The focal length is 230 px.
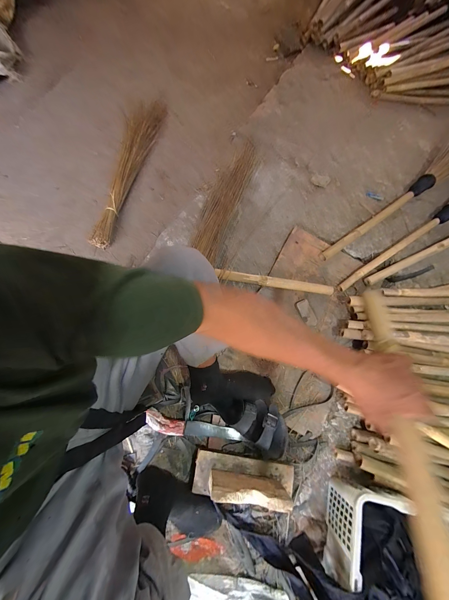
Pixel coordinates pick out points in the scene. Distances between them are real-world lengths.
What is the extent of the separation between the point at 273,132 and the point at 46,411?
4.099ft

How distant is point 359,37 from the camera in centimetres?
131.6

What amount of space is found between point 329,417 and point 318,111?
134.4 cm

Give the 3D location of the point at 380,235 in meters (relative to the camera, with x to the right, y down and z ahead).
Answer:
(0.625, -0.258, 0.915)

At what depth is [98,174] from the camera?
94.4 cm

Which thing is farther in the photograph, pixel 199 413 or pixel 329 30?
pixel 329 30

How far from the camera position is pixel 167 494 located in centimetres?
57.2

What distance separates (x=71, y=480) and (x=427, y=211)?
1.41m

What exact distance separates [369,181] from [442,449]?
3.281 ft

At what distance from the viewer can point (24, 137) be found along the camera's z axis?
35.77 inches

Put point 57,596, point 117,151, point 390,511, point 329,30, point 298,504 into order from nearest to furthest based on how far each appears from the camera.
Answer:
point 57,596, point 390,511, point 298,504, point 117,151, point 329,30

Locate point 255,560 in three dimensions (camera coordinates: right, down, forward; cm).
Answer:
(7.8, 65.9, 57.8)

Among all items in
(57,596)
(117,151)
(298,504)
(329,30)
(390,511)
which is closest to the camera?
(57,596)

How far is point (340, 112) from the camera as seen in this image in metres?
1.13

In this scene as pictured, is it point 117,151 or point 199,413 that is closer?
point 199,413

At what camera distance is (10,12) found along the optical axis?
0.89 meters

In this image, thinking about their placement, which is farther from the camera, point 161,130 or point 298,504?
point 161,130

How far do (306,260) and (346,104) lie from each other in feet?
3.09

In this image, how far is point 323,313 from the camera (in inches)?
32.03

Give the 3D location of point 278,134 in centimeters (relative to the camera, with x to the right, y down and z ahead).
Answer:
(24.3, -74.7, 103.3)

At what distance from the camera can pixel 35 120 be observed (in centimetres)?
93.2

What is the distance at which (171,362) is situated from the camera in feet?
2.33

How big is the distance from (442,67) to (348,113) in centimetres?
50.5
